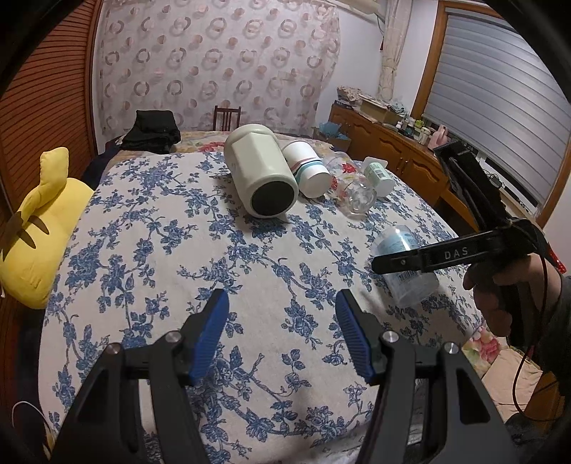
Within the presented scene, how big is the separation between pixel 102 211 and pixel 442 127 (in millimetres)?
1907

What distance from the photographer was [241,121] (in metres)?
1.88

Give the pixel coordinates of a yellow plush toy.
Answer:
[39, 221]

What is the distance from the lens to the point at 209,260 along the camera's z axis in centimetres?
21.5

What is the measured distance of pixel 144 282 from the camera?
17.6 centimetres

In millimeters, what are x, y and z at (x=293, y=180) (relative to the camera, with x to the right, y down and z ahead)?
(10, -66, 247)

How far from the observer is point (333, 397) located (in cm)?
13.6

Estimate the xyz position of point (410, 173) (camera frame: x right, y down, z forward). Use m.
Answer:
(0.896, -0.449, 1.320)

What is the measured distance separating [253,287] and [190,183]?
20.6 centimetres

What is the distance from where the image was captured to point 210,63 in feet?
4.53

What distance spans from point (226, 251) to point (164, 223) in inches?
3.57

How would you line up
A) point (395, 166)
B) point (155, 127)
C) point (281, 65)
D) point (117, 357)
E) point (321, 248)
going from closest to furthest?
point (117, 357) < point (321, 248) < point (155, 127) < point (395, 166) < point (281, 65)

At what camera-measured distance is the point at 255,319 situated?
177 millimetres

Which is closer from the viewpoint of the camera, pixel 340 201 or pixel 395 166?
pixel 340 201

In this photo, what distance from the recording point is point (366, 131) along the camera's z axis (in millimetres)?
1667

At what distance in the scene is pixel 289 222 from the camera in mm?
285

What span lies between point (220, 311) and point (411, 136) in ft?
6.59

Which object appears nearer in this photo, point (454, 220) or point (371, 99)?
point (454, 220)
